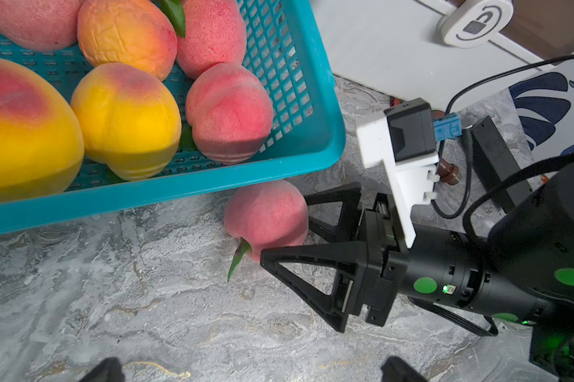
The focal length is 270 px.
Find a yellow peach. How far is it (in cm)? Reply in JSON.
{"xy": [126, 109], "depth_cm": 18.7}
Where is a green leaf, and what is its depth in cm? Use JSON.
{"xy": [172, 9], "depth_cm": 23.1}
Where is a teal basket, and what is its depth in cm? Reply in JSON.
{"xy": [291, 65], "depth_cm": 24.3}
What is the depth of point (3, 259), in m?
0.208
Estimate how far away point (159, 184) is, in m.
0.157
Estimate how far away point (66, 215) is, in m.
0.138
